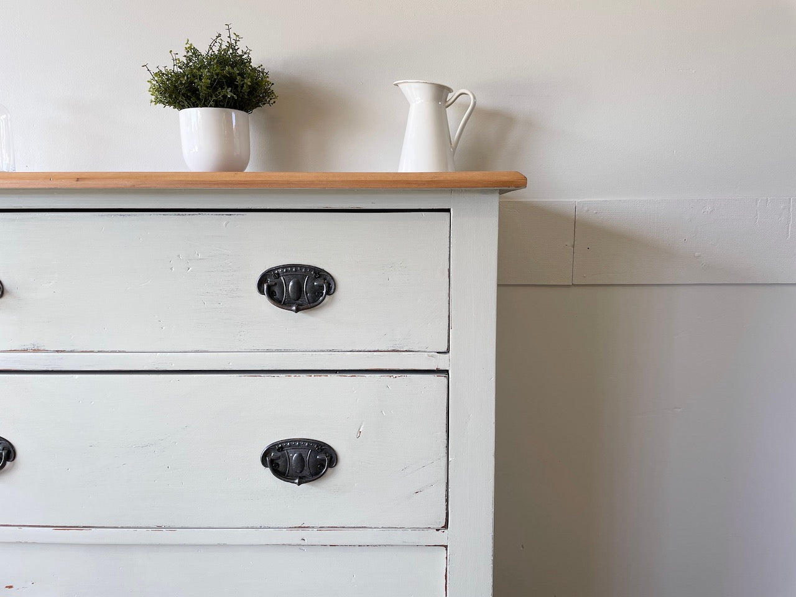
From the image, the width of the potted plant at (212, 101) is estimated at 189mm.
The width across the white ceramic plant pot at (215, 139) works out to 105mm.
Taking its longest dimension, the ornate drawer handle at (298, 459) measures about 98mm.
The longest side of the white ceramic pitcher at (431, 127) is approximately 138mm.
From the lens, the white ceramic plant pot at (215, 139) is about 984mm away.
